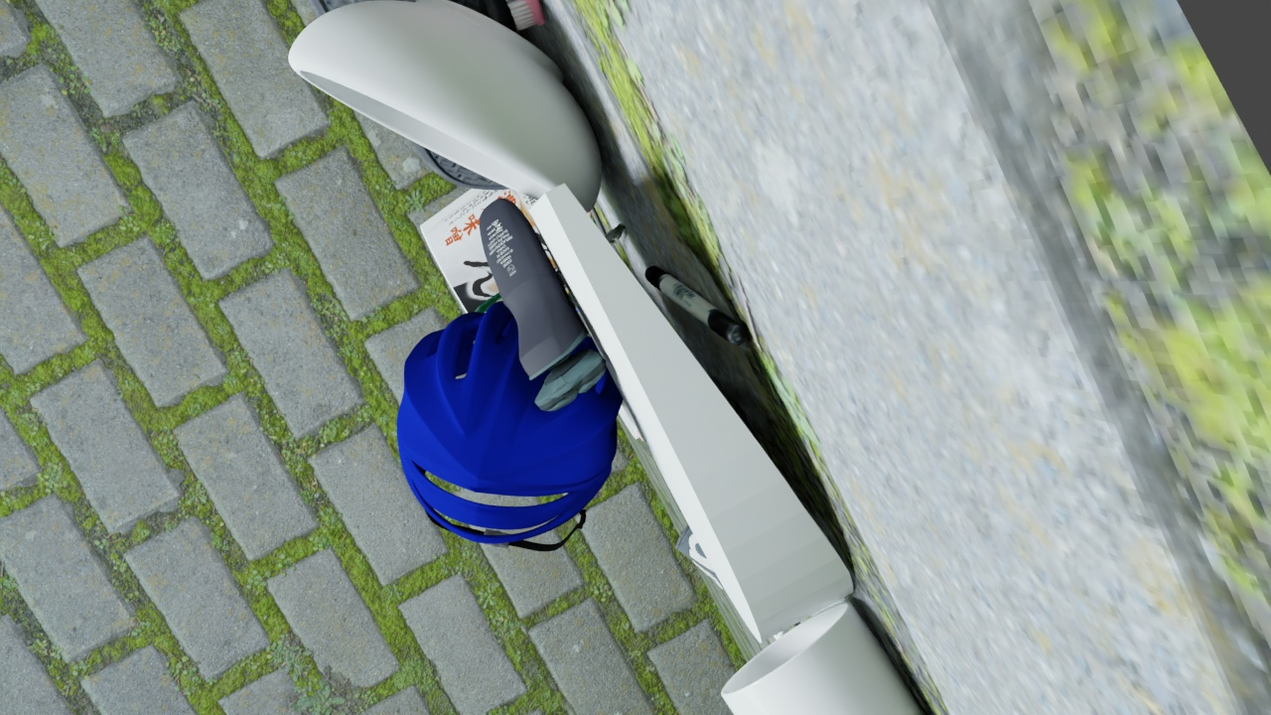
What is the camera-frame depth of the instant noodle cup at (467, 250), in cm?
73.0
